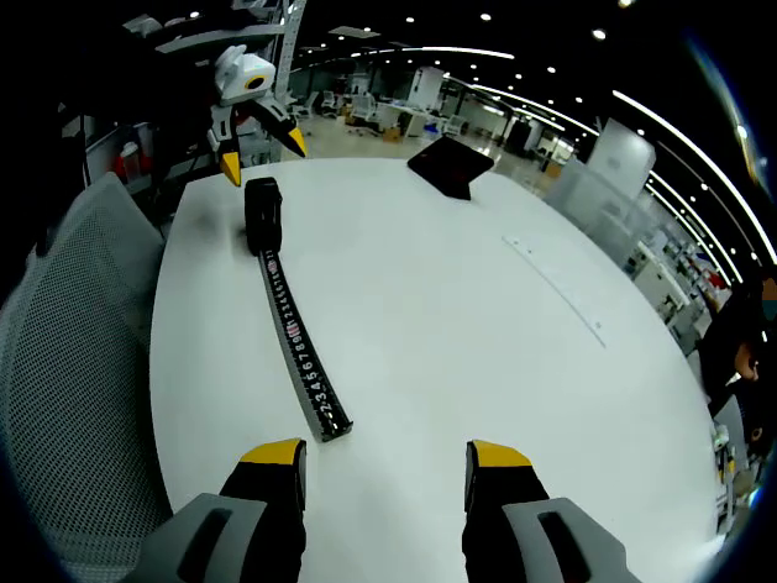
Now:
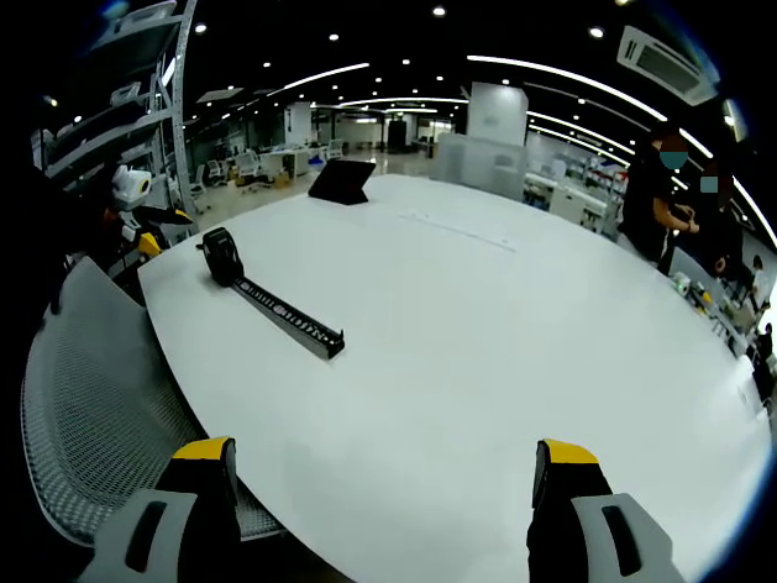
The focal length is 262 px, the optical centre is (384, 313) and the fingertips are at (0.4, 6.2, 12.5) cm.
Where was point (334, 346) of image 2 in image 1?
[335, 430]
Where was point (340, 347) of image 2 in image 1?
[343, 432]
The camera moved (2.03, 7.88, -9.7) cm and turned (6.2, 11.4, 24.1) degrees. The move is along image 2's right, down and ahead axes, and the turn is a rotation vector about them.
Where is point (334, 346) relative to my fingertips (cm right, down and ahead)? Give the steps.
In image 1: (335, 430)
Lens distortion: small
With the camera's turn undone = (335, 430) rotated by (-6.2, -11.4, -24.1) degrees = (340, 493)
Disparity in y = 493 − 346 = 147 px
Pixels from centre = 493 − 313 = 180 px
Depth = (focal length × move down − pixels from centre × move ahead) / disparity = (262 × 7.88 − 180 × (-9.7)) / 147 = (2064.56 − (-1746)) / 147 = 3810.56 / 147 = 25.9 cm
Right of the camera ≈ -5.1 cm
Down from the camera ≈ 3.3 cm
From the fingertips = (right, down, depth) − fingertips = (-5.1, 3.3, 25.9) − (0.4, 6.2, 12.5) = (-5.5, -2.9, 13.4) cm
Between the fingers? no
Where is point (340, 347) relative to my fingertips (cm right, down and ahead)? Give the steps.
In image 1: (343, 432)
Lens distortion: small
With the camera's turn undone = (343, 432) rotated by (-6.2, -11.4, -24.1) degrees = (349, 491)
Disparity in y = 491 − 347 = 144 px
Pixels from centre = 491 − 313 = 178 px
Depth = (focal length × move down − pixels from centre × move ahead) / disparity = (262 × 7.88 − 178 × (-9.7)) / 144 = (2064.56 − (-1726.6)) / 144 = 3791.16 / 144 = 26.3 cm
Right of the camera = (x − centre x) × depth / focal length = (340 − 384) × 26.3 / 262 = -4.4 cm
Down from the camera = (y − centre y) × depth / focal length = (347 − 313) × 26.3 / 262 = 3.4 cm
From the fingertips = (right, down, depth) − fingertips = (-4.4, 3.4, 26.3) − (0.4, 6.2, 12.5) = (-4.8, -2.8, 13.8) cm
Between the fingers? no
